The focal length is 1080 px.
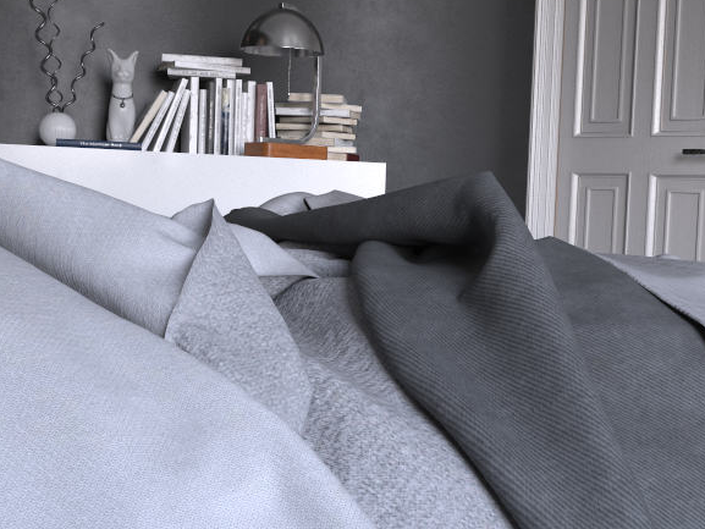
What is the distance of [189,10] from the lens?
4.58 metres

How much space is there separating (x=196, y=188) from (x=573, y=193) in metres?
1.93

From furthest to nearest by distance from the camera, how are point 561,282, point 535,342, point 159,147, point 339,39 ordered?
point 339,39
point 159,147
point 561,282
point 535,342

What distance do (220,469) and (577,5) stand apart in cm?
459

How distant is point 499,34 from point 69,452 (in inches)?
177

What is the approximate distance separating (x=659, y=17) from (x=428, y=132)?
114 cm

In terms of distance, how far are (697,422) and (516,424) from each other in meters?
0.17

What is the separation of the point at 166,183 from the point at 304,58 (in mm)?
1089

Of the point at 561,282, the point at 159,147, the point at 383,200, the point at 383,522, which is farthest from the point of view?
the point at 159,147

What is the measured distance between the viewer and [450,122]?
4.97 metres

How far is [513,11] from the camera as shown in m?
5.02

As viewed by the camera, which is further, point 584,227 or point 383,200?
point 584,227

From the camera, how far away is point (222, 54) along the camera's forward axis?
4642 millimetres

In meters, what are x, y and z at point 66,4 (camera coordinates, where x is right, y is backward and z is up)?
(-1.14, -4.44, 1.04)

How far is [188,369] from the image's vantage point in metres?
0.86

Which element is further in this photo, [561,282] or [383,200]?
[383,200]

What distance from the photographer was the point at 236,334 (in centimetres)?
94

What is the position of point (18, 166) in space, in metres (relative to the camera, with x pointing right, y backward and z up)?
(-0.33, -1.10, 0.10)

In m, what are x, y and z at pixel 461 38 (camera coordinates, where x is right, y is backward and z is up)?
(0.50, -4.95, 1.04)

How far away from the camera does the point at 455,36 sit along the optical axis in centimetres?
494

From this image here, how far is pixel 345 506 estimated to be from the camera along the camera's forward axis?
78 cm

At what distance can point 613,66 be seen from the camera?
15.9 feet

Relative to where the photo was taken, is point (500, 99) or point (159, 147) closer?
point (159, 147)
